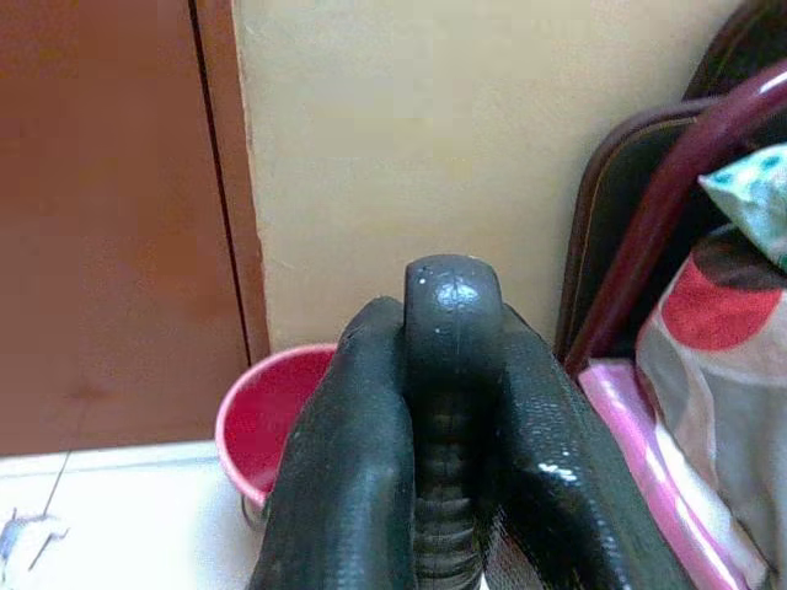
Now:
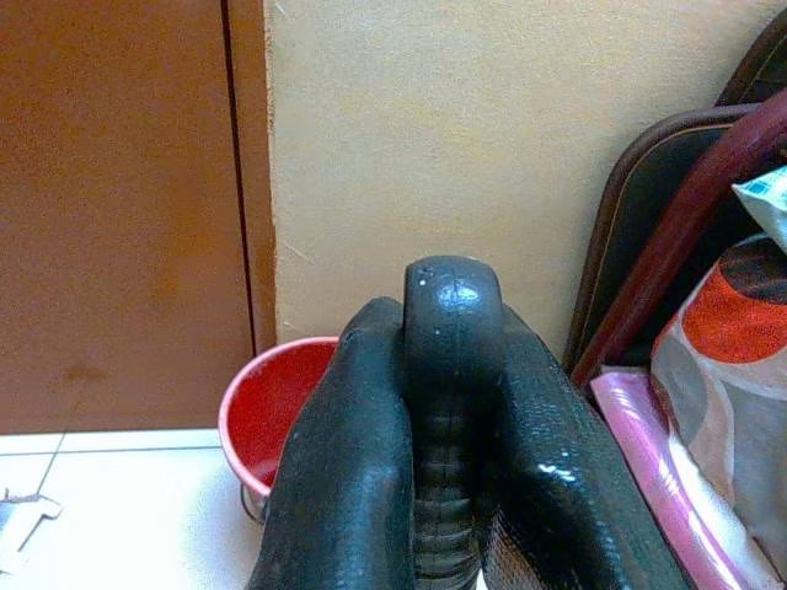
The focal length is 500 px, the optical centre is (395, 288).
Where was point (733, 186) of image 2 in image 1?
[700, 178]
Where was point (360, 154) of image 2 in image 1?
[339, 165]
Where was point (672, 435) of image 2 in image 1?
[658, 424]
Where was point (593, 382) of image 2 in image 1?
[581, 376]
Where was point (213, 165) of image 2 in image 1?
[196, 184]
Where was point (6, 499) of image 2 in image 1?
[13, 520]
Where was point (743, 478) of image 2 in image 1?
[725, 463]
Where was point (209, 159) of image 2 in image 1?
[192, 178]
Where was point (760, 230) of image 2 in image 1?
[727, 220]
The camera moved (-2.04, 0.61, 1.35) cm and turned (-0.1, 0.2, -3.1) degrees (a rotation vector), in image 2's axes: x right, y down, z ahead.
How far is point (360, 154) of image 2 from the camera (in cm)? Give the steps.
Same point in image 1: (339, 165)
Lens distortion: small
Corrected for the turn = (339, 165) rotated by (0.1, -0.2, 3.1) degrees = (344, 161)
Shift in x = 344 - 360 = -16 px
Pixels from centre = 344 - 395 = -51 px
Depth = (focal length * move right - pixels from centre * move ahead) / shift = (500 * (-2.04) - (-51) * 1.35) / (-16) = (-1020 - (-68.85)) / (-16) = -951.15 / (-16) = 59.4 cm
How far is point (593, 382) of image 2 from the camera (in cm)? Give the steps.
Same point in image 1: (581, 376)
Lens distortion: small
Corrected for the turn = (581, 376) rotated by (0.1, -0.2, 3.1) degrees = (574, 385)
Shift in x = 574 - 593 = -19 px
Pixels from centre = 574 - 395 = 179 px
Depth = (focal length * move right - pixels from centre * move ahead) / shift = (500 * (-2.04) - 179 * 1.35) / (-19) = (-1020 - 241.65) / (-19) = -1261.65 / (-19) = 66.4 cm
